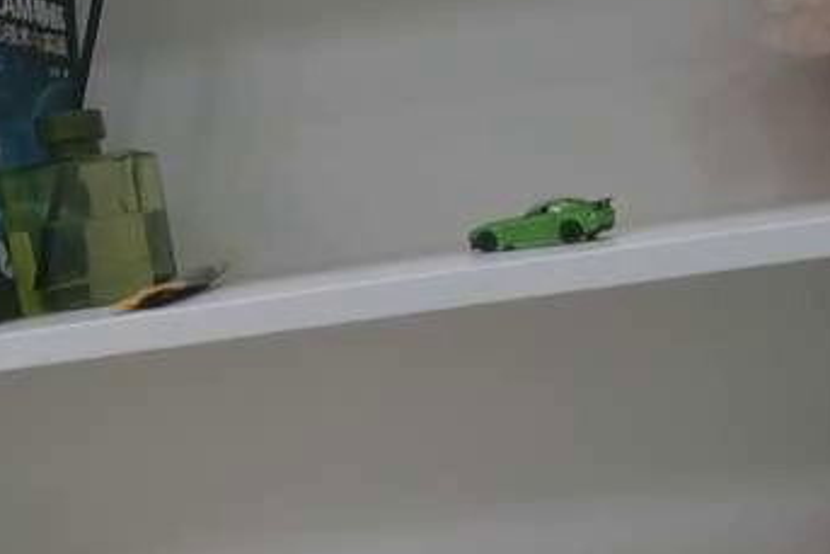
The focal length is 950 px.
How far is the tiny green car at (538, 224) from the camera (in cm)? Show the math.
True size ≈ 8.3 cm
Opposite edges: (467, 234), (615, 214)
Size in pixels = sqrt((615 - 467)^2 + (234 - 214)^2) = 149 px
Distance from the camera = focal length * true size / size in pixels = 950 * 8.3 / 149 = 52.9 cm
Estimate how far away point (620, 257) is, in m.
0.451
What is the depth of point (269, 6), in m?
0.663
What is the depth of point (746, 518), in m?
0.720
